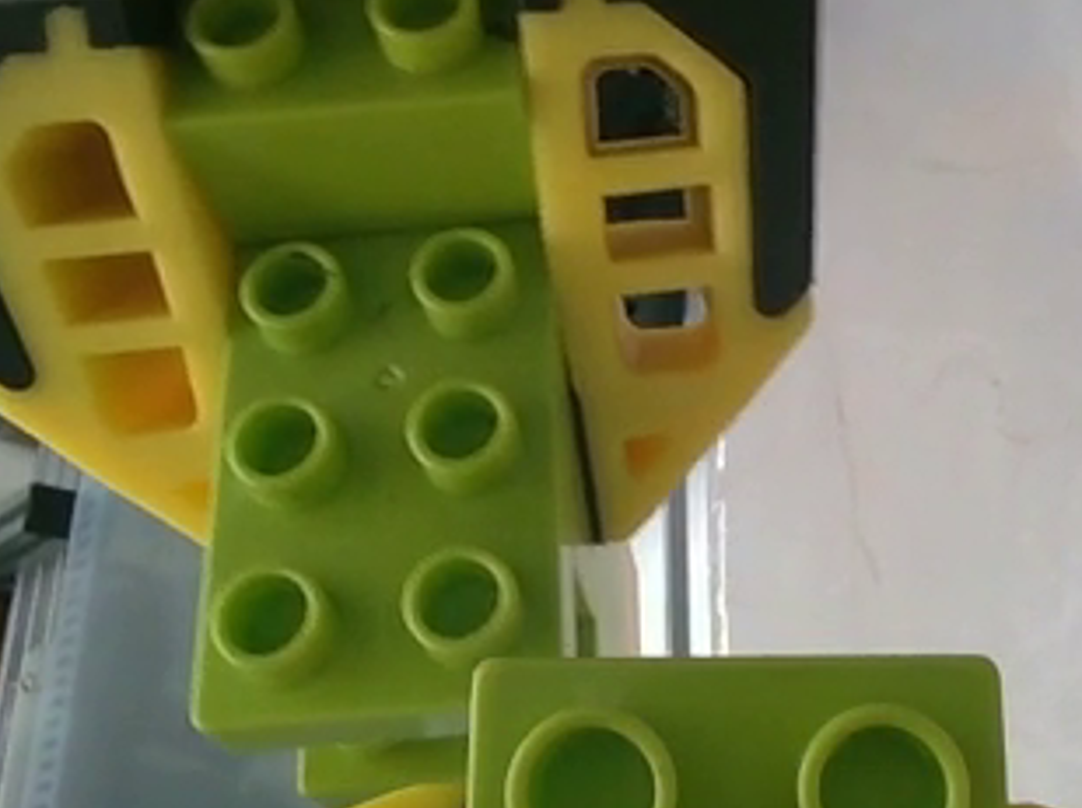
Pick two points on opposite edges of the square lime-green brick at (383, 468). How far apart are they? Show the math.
Physical size ≈ 4.7 cm
Endpoints: (383, 236), (383, 739)
Size in the image = 739 - 236 = 503 px
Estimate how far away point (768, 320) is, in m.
0.14
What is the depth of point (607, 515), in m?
0.15
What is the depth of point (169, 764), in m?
0.62
